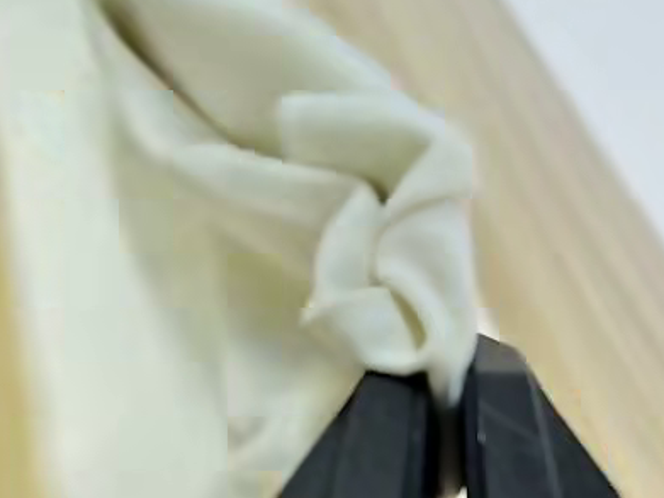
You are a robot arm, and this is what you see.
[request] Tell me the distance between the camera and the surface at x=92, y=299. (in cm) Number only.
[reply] 23.7
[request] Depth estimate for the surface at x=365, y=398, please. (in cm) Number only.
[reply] 6.6
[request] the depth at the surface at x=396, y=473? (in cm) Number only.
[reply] 5.8
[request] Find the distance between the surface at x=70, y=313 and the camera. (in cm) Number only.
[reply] 23.5
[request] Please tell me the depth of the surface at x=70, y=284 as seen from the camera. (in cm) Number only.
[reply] 23.9
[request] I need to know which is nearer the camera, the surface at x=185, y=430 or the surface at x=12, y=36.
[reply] surface at x=185, y=430
